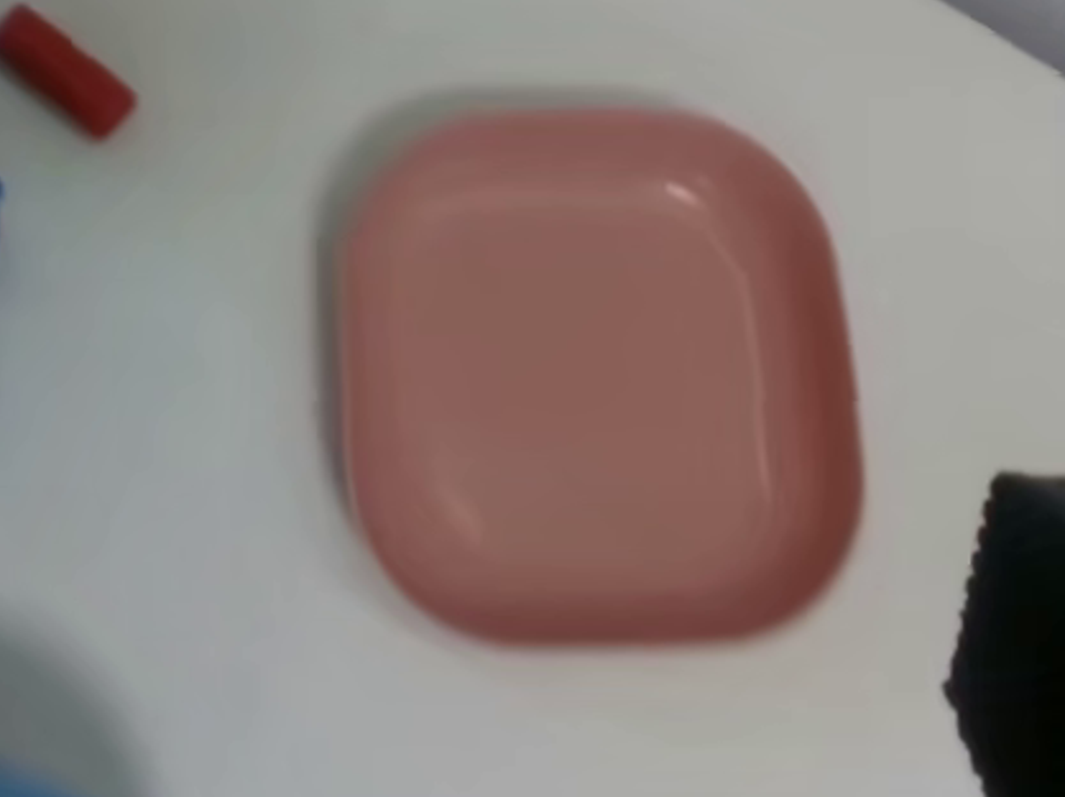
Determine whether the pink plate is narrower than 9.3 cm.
no

